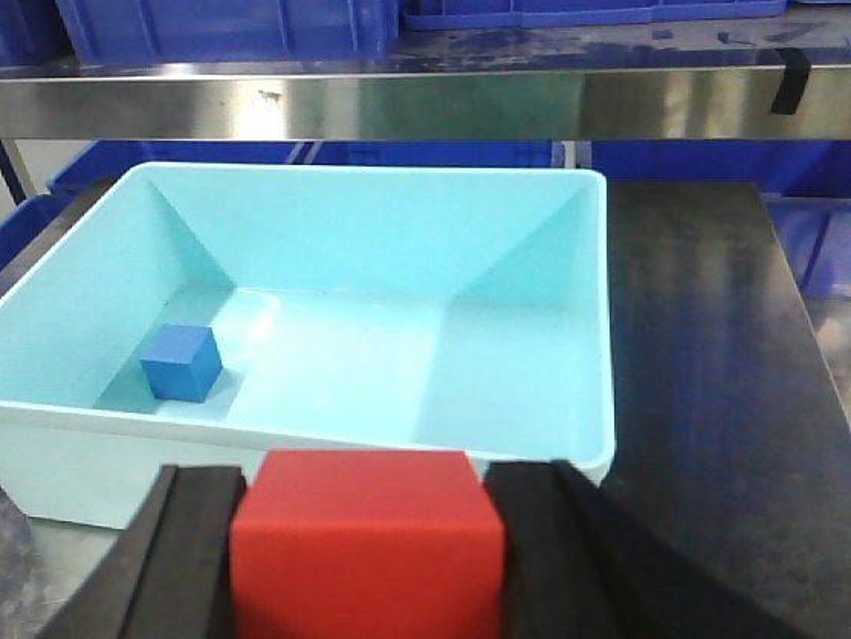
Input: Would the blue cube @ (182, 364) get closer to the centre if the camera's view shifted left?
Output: Yes
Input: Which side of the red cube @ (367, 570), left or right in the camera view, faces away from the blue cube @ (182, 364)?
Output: Right
